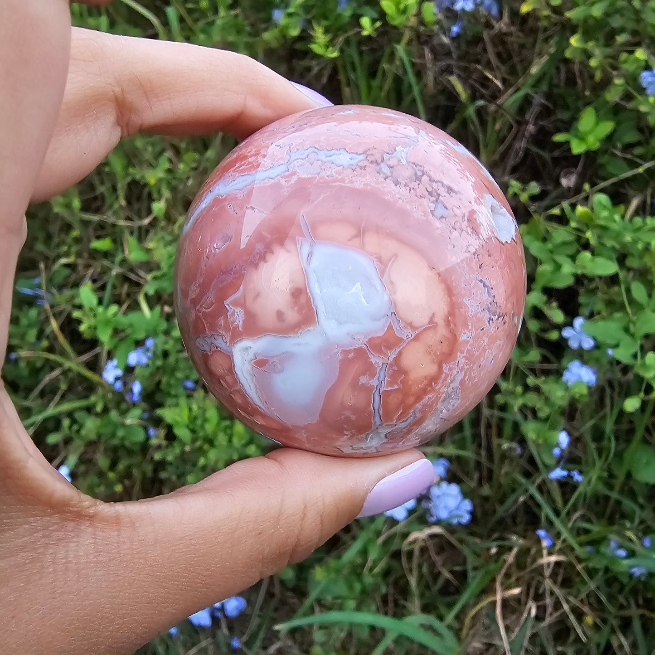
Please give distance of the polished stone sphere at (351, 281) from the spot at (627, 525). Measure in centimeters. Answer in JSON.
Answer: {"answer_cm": 10.9}
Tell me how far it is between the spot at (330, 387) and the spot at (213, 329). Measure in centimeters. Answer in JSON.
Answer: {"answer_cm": 2.6}
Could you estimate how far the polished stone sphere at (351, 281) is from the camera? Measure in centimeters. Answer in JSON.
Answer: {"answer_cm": 17.2}
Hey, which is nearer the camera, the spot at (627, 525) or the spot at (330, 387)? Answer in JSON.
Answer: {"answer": "spot at (330, 387)"}
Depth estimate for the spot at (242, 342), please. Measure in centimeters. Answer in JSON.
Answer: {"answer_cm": 17.9}
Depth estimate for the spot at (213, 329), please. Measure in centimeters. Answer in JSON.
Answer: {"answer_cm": 18.3}
